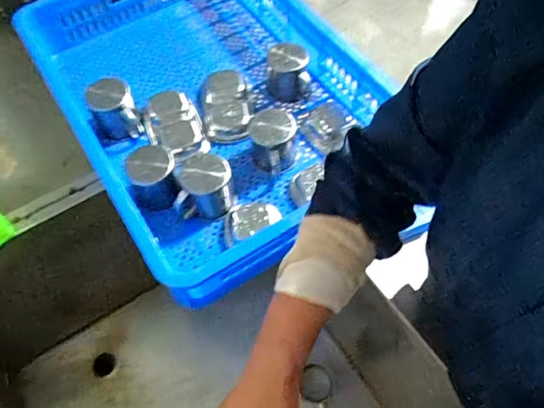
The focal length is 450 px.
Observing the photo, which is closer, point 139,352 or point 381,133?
point 381,133

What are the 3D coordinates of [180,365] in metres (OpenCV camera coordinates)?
(-0.190, 0.336, 0.932)

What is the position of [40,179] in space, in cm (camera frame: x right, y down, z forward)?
(-58.6, -6.1, 112.7)

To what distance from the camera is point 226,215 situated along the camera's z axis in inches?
24.92

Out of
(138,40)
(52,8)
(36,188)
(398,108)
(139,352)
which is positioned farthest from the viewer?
(36,188)

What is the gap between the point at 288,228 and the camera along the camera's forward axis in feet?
1.735

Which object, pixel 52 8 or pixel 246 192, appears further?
pixel 52 8

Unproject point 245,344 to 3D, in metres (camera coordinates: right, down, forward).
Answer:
(-0.057, 0.303, 0.961)

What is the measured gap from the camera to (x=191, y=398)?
0.899 meters

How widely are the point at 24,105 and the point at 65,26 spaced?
40.8 centimetres

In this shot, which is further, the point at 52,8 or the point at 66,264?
the point at 66,264

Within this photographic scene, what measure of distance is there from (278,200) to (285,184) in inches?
1.20

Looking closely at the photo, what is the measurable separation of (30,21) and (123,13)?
0.530ft

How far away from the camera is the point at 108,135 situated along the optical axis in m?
0.696

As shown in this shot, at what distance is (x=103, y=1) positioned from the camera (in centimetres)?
78.9

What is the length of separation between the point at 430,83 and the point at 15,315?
33.27 inches

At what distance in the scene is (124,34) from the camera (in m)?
0.836

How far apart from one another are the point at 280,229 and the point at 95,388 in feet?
2.042

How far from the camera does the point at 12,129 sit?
1104 millimetres

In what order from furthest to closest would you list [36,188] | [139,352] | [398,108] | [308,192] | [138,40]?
[36,188] → [139,352] → [138,40] → [308,192] → [398,108]

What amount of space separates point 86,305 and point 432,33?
1.784m

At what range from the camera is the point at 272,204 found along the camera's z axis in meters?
0.650

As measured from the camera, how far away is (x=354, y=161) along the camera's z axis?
1.354 feet
